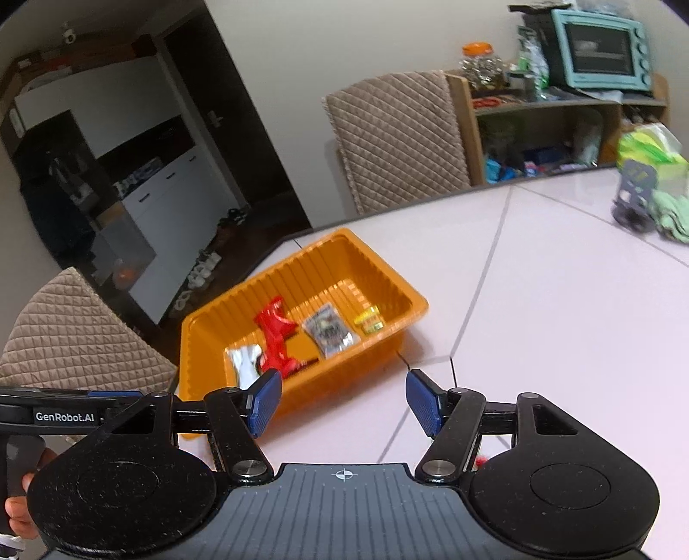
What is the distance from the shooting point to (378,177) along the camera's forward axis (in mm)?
1105

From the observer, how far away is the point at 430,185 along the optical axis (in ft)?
3.601

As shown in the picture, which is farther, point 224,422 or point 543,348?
point 543,348

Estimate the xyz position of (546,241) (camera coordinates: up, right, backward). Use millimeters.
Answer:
(80, 286, -384)

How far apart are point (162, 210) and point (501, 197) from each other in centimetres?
242.3

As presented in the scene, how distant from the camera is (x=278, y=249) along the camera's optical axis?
24.56 inches

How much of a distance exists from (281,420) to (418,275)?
255 millimetres

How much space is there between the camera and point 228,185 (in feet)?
9.784

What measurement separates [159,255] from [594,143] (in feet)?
8.710

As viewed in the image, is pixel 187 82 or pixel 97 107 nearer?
pixel 97 107

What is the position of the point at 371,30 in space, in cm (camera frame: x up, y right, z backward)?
(101.7, 10.9, -90.9)

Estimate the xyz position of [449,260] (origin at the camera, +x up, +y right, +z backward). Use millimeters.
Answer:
(51, 147, -428)

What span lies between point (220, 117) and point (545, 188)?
118.64 inches

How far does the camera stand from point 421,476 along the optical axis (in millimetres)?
56

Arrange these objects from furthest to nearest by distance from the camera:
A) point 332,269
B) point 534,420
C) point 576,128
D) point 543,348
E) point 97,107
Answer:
point 97,107, point 576,128, point 332,269, point 543,348, point 534,420

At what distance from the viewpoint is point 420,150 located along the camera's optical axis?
102.3cm

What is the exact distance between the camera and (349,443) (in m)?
0.286

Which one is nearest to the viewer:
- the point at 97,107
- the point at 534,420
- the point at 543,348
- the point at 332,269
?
the point at 534,420

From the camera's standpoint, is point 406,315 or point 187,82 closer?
point 406,315

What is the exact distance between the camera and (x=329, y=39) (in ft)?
3.118

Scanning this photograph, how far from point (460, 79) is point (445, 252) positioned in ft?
2.196

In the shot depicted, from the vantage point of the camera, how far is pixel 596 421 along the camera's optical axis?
0.666ft

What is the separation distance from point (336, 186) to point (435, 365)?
1256 mm
